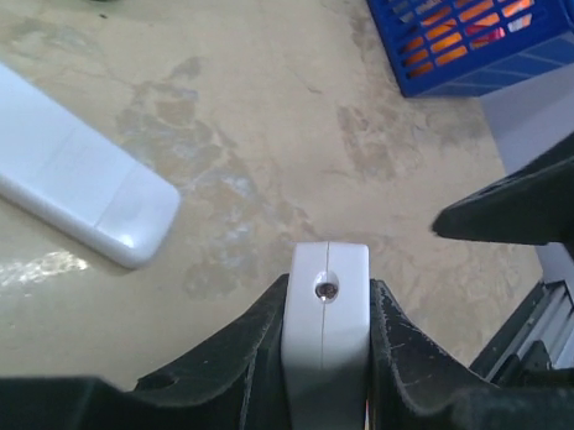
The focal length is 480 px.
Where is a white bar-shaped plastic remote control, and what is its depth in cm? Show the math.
Pixel: (22, 146)
Edges: (15, 203), (75, 116)
Size in the image = √((75 - 15)² + (203 - 116)²) = 106 px
Real size ≈ 5.3 cm
Distance = focal length × real size / size in the image = 480 × 5.3 / 106 = 24.0 cm
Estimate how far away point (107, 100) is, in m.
0.28
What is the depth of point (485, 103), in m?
0.79
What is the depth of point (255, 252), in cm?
33.5
